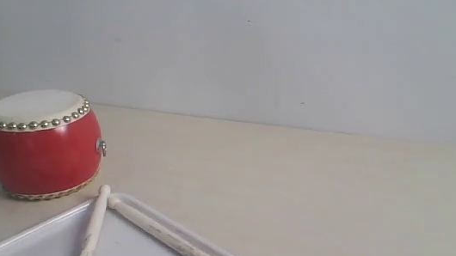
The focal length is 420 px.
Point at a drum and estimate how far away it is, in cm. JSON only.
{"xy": [44, 146], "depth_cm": 48.1}
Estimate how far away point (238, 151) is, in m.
0.625
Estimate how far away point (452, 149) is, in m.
0.615
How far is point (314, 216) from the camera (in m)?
0.481
